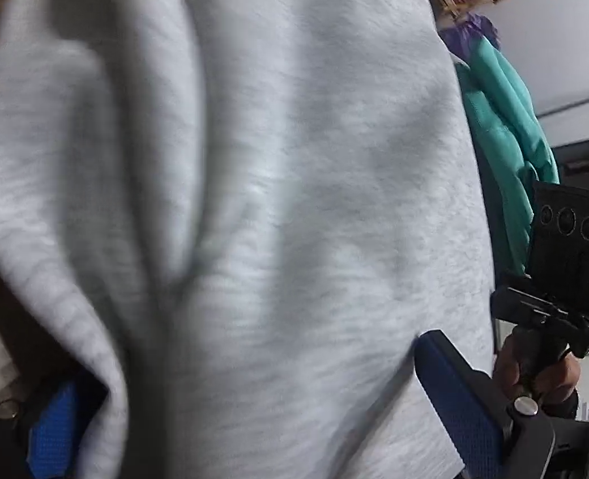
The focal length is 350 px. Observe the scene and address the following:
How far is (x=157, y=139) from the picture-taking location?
0.082 m

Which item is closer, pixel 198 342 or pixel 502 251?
pixel 198 342

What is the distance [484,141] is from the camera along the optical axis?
35.9 cm

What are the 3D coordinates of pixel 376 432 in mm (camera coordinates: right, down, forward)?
(31, 70, 113)

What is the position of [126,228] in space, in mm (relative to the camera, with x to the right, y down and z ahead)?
(-44, -3, 85)

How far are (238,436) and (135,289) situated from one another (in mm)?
47

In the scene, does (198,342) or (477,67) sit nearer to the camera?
(198,342)

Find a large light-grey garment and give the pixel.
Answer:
(266, 188)

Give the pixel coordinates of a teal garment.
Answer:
[509, 131]

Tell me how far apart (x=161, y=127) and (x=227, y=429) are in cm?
8.0

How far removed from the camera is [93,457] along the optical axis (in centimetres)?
7.0

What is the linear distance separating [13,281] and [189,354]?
4.9cm

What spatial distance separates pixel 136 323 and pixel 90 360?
17 mm

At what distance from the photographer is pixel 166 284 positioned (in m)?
0.086

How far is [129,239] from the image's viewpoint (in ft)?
0.279

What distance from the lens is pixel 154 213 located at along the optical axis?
83mm

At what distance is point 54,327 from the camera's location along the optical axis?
70 mm

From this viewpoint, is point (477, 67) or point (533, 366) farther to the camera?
point (477, 67)

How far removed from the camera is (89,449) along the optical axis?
0.071 m
